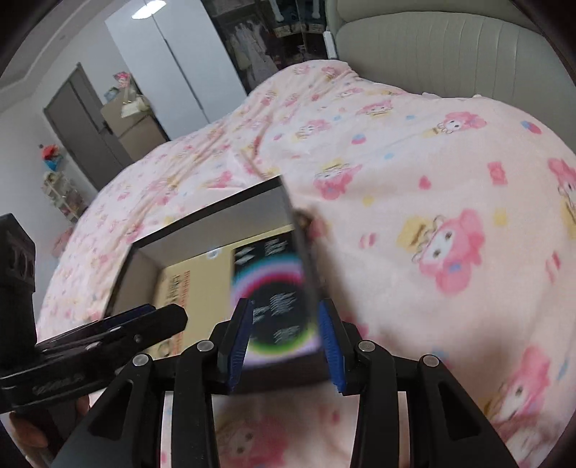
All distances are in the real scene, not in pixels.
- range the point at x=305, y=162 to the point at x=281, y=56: 166.3 cm
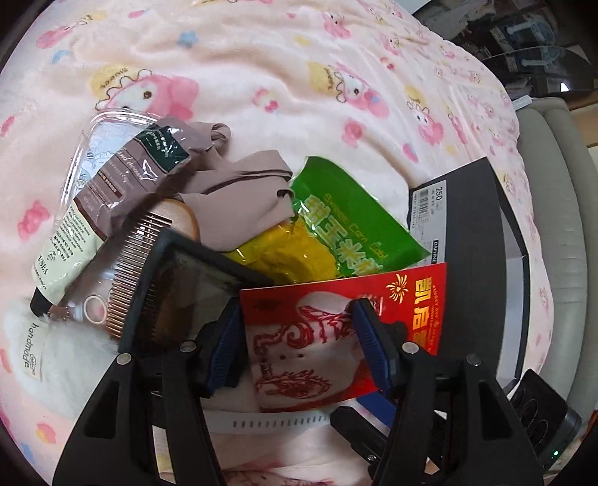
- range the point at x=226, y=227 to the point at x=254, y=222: 1.6 cm
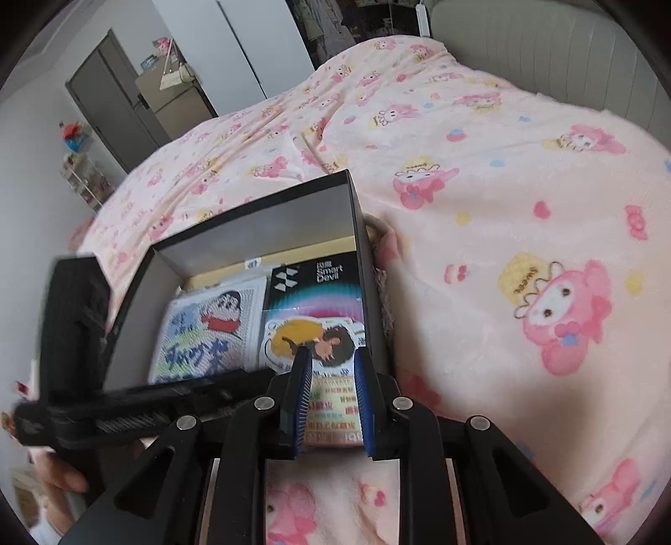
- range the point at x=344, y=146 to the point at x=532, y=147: 31.2 cm
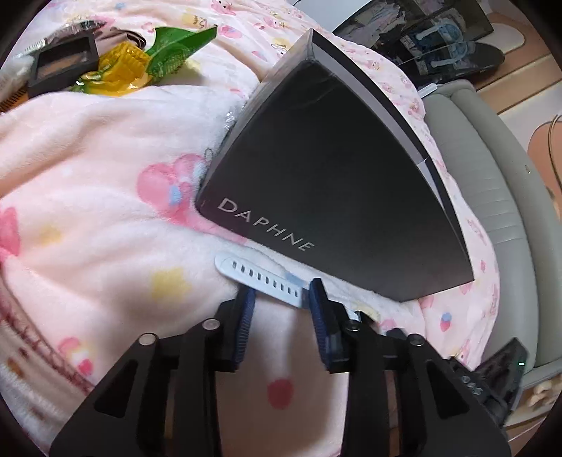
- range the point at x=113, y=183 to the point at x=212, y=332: 9.6 cm
